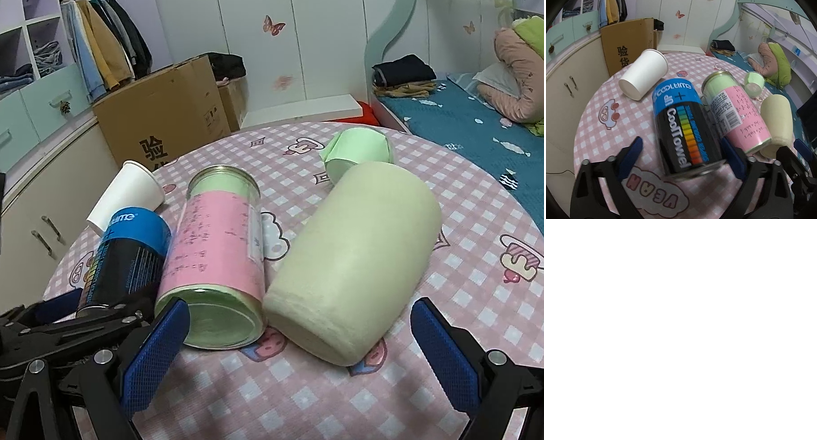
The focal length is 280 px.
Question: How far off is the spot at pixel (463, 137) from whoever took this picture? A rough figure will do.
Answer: 82 cm

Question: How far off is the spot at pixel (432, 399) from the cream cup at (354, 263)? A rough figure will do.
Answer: 10 cm

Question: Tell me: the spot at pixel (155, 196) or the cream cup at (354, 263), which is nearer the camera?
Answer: The cream cup at (354, 263)

